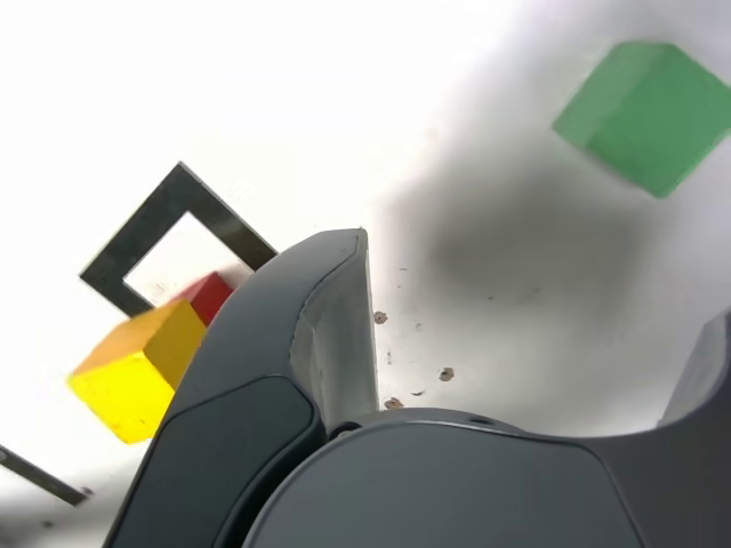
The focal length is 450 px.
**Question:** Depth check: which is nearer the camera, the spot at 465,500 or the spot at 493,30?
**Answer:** The spot at 465,500

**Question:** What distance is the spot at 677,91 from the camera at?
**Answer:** 15.1 cm

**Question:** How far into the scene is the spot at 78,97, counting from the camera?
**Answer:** 20.2 cm

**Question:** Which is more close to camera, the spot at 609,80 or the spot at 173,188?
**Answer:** The spot at 609,80

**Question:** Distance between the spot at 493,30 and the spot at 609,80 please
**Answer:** 4.9 cm

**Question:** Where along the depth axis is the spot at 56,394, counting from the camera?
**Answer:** 29.1 cm

